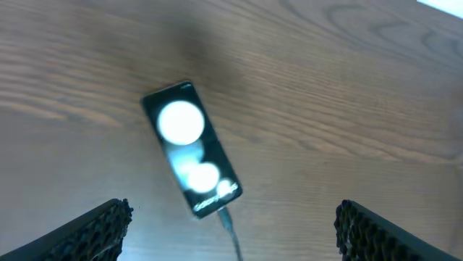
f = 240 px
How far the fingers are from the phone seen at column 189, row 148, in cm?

Roughly 20.3 centimetres.

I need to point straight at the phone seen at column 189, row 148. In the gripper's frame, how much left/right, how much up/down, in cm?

Left: 5.3 centimetres, then down: 7.6 centimetres.

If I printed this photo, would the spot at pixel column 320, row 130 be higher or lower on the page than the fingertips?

Higher.

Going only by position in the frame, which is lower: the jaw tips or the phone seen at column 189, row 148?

The jaw tips.

